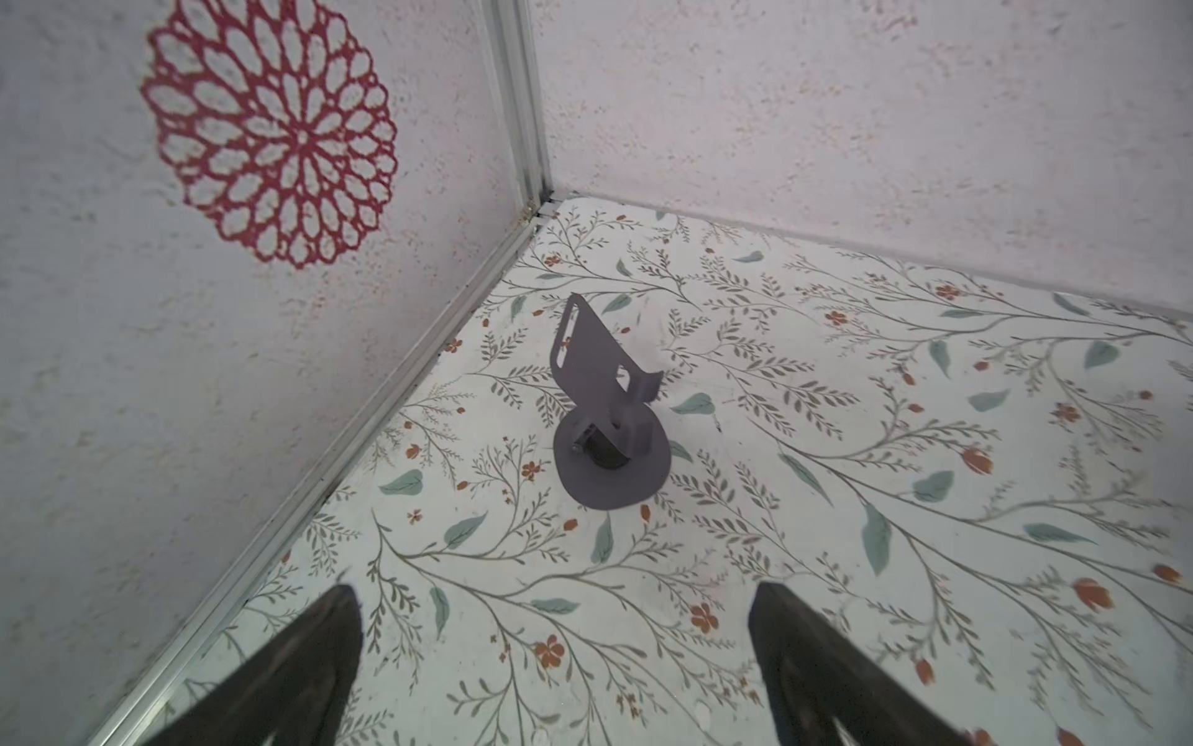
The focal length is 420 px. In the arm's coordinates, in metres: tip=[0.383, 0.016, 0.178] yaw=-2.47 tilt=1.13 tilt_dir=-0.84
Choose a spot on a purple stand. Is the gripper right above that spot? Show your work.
Purple stand: at (604, 413)
Where the gripper would land: (599, 670)
Offset right in the image ≈ 0.014 m
Offset up in the image ≈ 0.109 m
Image right, in the arm's axes = (cos(yaw), sin(yaw)) = (cos(-2.47), sin(-2.47)) = (-0.783, -0.622)
Image up, in the arm's axes = (-sin(yaw), cos(yaw)) = (0.622, -0.783)
Move = offset right × image right + offset up × image up = 0.014 × (-0.783, -0.622) + 0.109 × (0.622, -0.783) = (0.057, -0.094) m
Goal = tip + move = (0.383, 0.016) + (0.057, -0.094) = (0.440, -0.078) m
Distance to move = √(0.057² + (-0.094)²) = 0.110 m
Lined up (within 0.02 m)? 0.110 ≥ 0.02, so no
